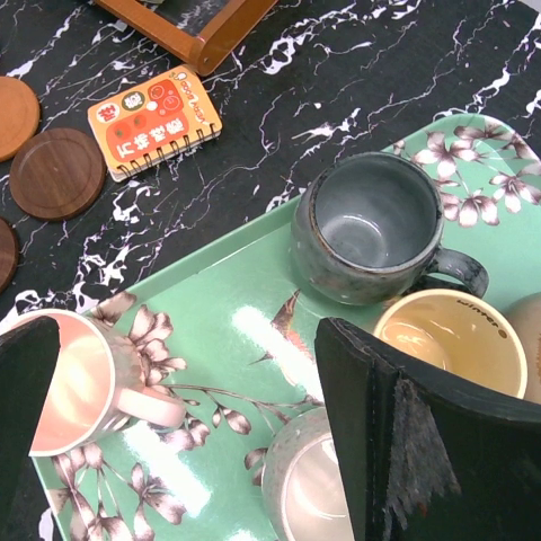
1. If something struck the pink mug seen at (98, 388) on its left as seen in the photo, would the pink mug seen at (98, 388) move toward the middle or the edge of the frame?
the middle
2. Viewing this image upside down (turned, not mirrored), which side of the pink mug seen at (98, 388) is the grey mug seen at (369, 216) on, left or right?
left
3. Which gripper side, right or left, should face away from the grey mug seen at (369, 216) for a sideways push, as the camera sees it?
left
